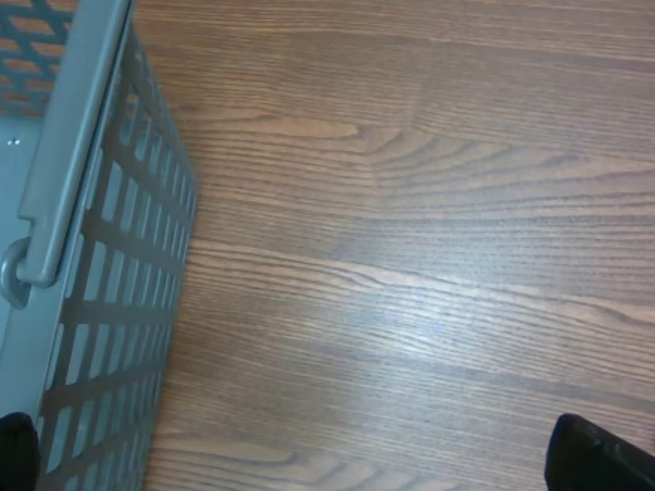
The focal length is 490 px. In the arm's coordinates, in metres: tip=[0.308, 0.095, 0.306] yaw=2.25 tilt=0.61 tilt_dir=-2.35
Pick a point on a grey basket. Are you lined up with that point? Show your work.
Grey basket: pixel (2, 191)
Going straight down, the gripper lands at: (310, 367)
Error right in the picture ≈ -0.284 m
Error up in the picture ≈ 0.154 m
Picture right, in the arm's axes = (cos(yaw), sin(yaw)) = (cos(2.25), sin(2.25)) = (-0.628, 0.778)
Picture up, in the arm's axes = (-sin(yaw), cos(yaw)) = (-0.778, -0.628)
Move = error right · picture right + error up · picture up = -0.284 · (-0.628, 0.778) + 0.154 · (-0.778, -0.628) = (0.059, -0.318) m
New position = tip + move = (0.308, 0.095) + (0.059, -0.318) = (0.367, -0.223) m
Distance to move = √(0.059² + (-0.318)²) = 0.323 m
Lined up (within 0.02 m)? 0.323 ≥ 0.02, so no
